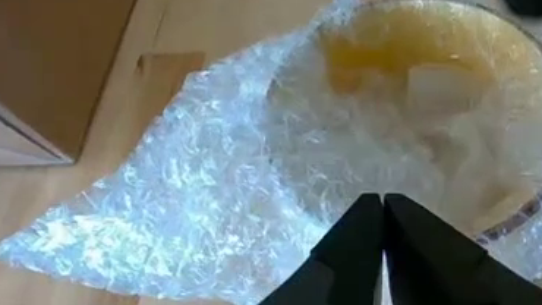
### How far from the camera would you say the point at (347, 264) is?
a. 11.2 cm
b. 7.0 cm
b

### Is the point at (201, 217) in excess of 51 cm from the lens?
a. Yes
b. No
b

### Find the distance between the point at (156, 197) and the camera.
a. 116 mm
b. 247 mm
b

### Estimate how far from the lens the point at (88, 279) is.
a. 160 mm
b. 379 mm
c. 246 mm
c

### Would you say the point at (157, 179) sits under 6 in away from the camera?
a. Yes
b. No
b

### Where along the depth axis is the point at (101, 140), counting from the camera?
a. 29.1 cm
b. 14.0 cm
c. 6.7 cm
a

